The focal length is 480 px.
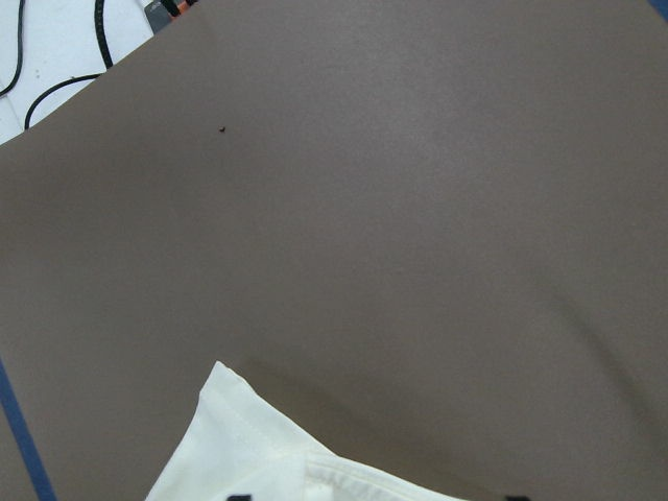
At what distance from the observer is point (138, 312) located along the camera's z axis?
26.6cm

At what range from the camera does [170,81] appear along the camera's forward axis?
0.284 metres

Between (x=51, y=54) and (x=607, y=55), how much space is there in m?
0.453

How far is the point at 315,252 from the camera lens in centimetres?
24.9

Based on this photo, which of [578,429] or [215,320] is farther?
[215,320]

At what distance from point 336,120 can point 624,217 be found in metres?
0.147

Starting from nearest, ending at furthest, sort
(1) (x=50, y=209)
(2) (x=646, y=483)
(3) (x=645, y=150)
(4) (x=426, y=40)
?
(2) (x=646, y=483)
(3) (x=645, y=150)
(4) (x=426, y=40)
(1) (x=50, y=209)

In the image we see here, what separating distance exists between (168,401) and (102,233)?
0.103 m

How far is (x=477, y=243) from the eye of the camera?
0.232 meters

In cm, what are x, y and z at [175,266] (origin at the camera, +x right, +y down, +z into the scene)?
(-8.8, 1.0, 26.5)

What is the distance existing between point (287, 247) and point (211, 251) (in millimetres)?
43

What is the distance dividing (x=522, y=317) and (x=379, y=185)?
0.094 m

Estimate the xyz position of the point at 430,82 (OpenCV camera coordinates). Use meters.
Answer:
(0.049, -0.086, 0.249)

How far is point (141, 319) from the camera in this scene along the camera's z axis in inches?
10.43

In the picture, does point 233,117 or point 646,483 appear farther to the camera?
point 233,117

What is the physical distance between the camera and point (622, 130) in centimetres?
22.5

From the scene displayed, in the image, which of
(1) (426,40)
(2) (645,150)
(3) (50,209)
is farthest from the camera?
(3) (50,209)

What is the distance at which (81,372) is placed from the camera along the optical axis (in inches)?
10.55

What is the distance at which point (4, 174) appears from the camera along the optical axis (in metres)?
0.299

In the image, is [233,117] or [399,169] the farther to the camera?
[233,117]

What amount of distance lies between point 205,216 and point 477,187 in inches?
5.71

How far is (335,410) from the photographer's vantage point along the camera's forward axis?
0.235m

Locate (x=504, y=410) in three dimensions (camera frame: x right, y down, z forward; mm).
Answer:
(77, 73, 218)
